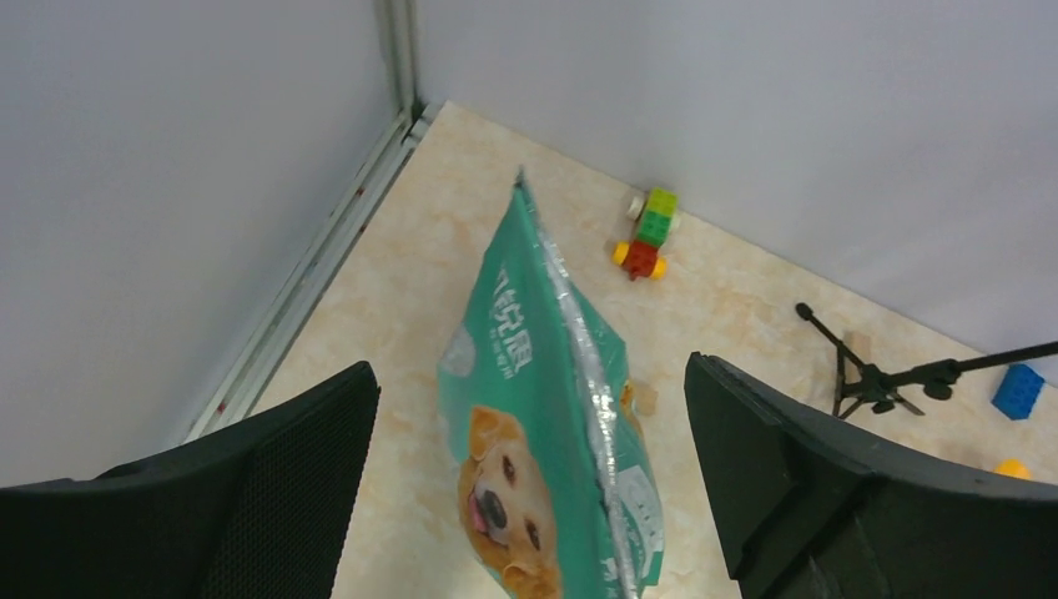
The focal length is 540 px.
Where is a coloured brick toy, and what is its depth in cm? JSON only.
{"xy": [655, 215], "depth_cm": 61.5}
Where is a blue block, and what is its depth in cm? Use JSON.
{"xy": [1023, 383], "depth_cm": 65.5}
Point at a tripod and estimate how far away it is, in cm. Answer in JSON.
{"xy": [935, 374], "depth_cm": 49.0}
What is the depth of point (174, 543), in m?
0.064
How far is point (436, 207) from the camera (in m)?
0.628
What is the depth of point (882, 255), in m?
0.605
